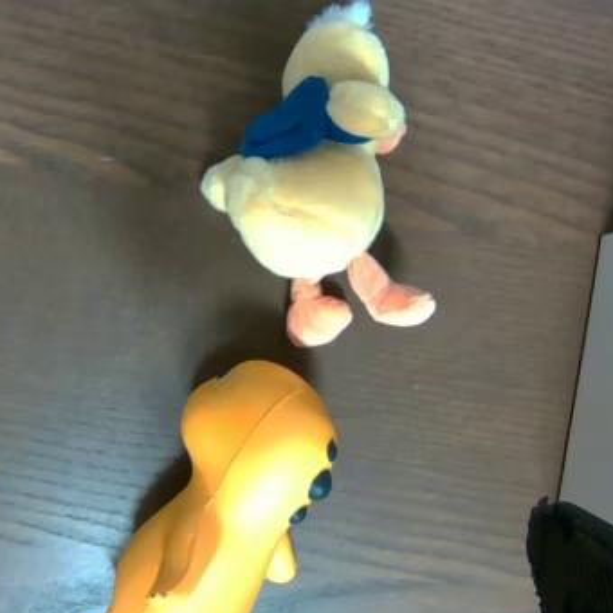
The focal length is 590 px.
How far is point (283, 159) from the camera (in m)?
0.241
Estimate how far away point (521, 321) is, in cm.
31.1
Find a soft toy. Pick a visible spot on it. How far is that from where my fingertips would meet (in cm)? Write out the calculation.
Where the fingertips would meet: at (243, 533), depth ≈ 9.5 cm
Soft toy: at (294, 188), depth ≈ 23.5 cm
Forward = object depth - fingertip depth = 23.5 - 9.5 = 14.0 cm
Right of the fingertips ≈ 1.9 cm
Down from the fingertips ≈ -8.9 cm
Distance = √(forward² + right² + down²) = √(14.0² + 1.9² + (-8.9)²) = 16.7 cm
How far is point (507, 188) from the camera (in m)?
0.312
